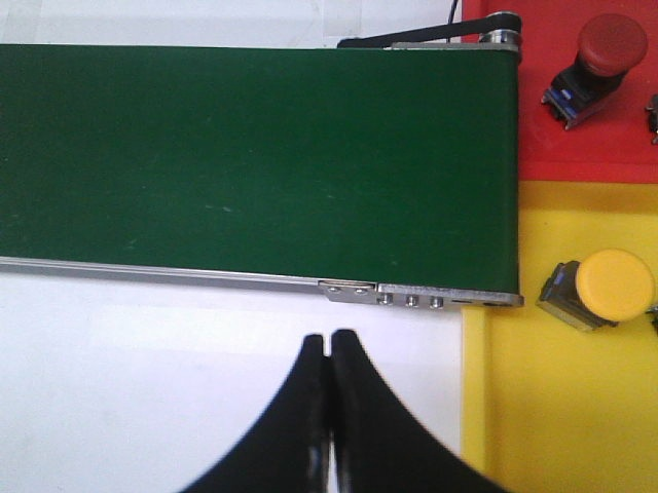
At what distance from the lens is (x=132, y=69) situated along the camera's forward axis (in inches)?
13.09

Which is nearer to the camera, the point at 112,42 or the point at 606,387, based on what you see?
the point at 606,387

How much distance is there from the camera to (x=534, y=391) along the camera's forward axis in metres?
0.324

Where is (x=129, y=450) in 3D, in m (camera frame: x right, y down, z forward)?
(-0.132, 0.145, 0.343)

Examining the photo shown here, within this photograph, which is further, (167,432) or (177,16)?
(177,16)

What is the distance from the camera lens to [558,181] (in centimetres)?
32.6

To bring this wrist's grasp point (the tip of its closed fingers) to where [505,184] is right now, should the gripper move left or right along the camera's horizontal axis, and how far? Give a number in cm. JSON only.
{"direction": "right", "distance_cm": 10.0}

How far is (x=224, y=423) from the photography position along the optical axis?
13.45 inches

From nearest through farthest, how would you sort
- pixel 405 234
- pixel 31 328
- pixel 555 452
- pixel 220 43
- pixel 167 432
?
pixel 405 234
pixel 555 452
pixel 167 432
pixel 31 328
pixel 220 43

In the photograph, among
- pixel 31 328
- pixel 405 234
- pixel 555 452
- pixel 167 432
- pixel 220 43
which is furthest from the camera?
pixel 220 43

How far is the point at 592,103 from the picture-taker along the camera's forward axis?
33.3 centimetres

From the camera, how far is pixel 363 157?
30.3 centimetres

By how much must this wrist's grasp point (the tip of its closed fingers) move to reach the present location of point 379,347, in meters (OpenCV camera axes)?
(0.034, 0.045, 0.228)

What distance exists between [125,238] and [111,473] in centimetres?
16.3

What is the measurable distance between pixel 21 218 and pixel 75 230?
0.037 m

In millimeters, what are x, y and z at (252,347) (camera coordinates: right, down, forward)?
(-51, 79, 353)

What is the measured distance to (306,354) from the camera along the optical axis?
0.101 meters

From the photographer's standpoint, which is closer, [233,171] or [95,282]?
[233,171]

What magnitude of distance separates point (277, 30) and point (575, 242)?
0.279 m

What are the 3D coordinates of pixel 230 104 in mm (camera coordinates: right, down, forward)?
(-60, -82, 320)

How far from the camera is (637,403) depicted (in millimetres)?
315

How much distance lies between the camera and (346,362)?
0.096 meters

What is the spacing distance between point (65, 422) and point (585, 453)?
340 mm

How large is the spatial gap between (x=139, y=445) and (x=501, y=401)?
24.0 cm

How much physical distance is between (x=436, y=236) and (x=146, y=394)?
8.87 inches

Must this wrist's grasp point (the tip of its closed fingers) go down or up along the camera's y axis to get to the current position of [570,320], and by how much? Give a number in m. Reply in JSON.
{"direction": "down", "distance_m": 0.022}

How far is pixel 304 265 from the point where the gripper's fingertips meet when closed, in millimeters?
176
